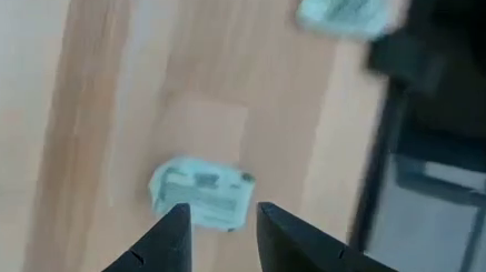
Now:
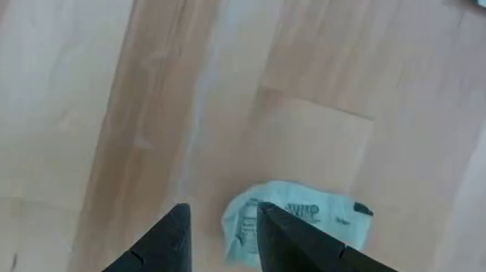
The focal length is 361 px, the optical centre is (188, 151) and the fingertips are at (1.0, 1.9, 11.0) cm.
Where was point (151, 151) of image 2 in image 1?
[85, 138]
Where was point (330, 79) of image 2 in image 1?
[213, 78]
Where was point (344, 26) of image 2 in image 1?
[218, 39]
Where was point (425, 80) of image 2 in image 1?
[278, 76]
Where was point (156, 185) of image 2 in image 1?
[94, 165]
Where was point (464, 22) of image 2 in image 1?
[298, 35]
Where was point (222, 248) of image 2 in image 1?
[149, 207]
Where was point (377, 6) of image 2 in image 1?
[239, 25]
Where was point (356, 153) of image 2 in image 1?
[238, 133]
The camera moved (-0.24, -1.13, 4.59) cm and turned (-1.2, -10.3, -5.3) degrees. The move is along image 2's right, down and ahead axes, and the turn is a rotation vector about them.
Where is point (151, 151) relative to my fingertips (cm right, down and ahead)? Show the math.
In image 1: (85, 138)
Lens distortion: small
Corrected for the turn = (85, 138) rotated by (1.2, 10.3, 5.3) degrees = (154, 125)
Shift in y = 125 − 151 = -26 px
Pixels from centre = 125 − 151 = -26 px
Depth = (focal length × move down − pixels from centre × move ahead) ÷ shift = (361 × (-1.13) − (-26) × 4.59) ÷ (-26) = (-407.93 − (-119.34)) ÷ (-26) = -288.59 ÷ (-26) = 11.1 cm
Right of the camera = (x − centre x) × depth ÷ focal length = (151 − 188) × 11.1 ÷ 361 = -1.1 cm
Down from the camera = (y − centre y) × depth ÷ focal length = (151 − 151) × 11.1 ÷ 361 = 0.0 cm
From the fingertips = (right, down, depth) − fingertips = (-1.1, 0.0, 11.1) − (1.0, 1.9, 11.0) = (-2.1, -1.9, 0.1) cm
Would the fingertips close on that exact spot? maybe
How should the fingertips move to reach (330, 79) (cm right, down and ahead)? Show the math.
In image 1: (213, 78)
Lens distortion: small
Corrected for the turn = (213, 78) rotated by (1.2, 10.3, 5.3) degrees = (287, 73)
Shift in x = 287 − 330 = -43 px
Pixels from centre = 287 − 188 = 99 px
Depth = (focal length × move right − pixels from centre × move ahead) ÷ shift = (361 × (-0.24) − 99 × 4.59) ÷ (-43) = (-86.64 − 454.41) ÷ (-43) = -541.05 ÷ (-43) = 12.6 cm
Right of the camera = (x − centre x) × depth ÷ focal length = (330 − 188) × 12.6 ÷ 361 = 5.0 cm
Down from the camera = (y − centre y) × depth ÷ focal length = (79 − 151) × 12.6 ÷ 361 = -2.5 cm
From the fingertips = (right, down, depth) − fingertips = (5.0, -2.5, 12.6) − (1.0, 1.9, 11.0) = (4.0, -4.4, 1.6) cm
Would the fingertips close on that exact spot? no
